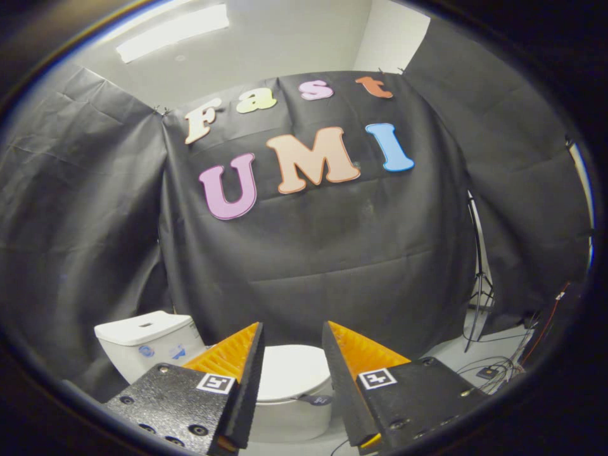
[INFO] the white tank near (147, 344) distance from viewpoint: 245 mm
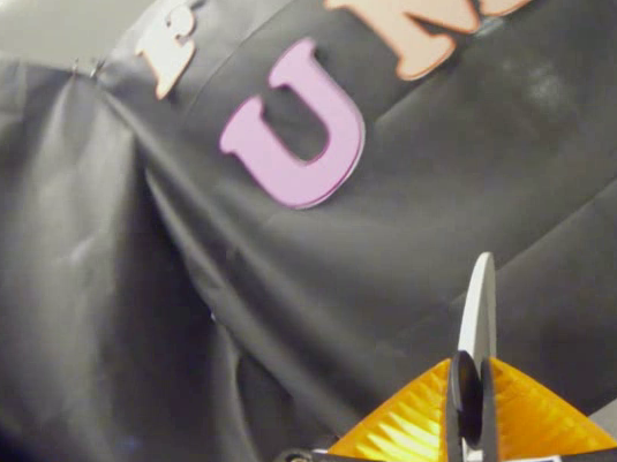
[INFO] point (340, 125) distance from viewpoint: 611 mm
